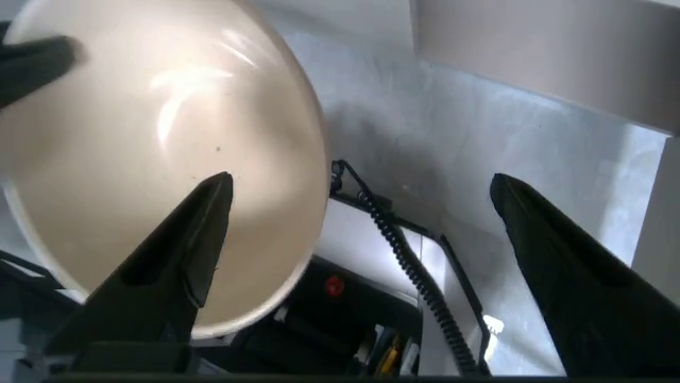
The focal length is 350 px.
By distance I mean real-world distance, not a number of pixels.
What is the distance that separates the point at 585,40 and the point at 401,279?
0.473 m

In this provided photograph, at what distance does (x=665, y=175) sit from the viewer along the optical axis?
0.511 meters

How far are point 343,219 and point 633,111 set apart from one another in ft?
1.579

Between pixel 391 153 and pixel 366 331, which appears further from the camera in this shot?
pixel 391 153

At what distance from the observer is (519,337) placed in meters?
0.692

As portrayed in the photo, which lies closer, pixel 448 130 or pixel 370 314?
pixel 370 314

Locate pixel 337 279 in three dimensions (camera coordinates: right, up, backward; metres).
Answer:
(-0.002, -0.131, -0.514)

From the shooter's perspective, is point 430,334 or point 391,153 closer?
point 430,334

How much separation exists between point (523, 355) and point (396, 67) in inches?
25.28

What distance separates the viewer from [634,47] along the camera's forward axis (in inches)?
20.59

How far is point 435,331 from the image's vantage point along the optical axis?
48.4 centimetres

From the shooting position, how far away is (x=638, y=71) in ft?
1.723

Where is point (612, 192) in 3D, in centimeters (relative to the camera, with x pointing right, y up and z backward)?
(51.3, -0.2, -64.1)

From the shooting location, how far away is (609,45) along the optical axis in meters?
0.532

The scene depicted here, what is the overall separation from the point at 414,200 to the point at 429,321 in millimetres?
294

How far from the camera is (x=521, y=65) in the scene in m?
0.571

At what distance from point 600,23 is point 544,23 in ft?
0.258

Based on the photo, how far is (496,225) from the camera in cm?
68.8

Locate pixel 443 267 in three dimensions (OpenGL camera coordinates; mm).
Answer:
(146, -106, -480)

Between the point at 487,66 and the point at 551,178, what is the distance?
25.7cm

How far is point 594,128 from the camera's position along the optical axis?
0.648 m
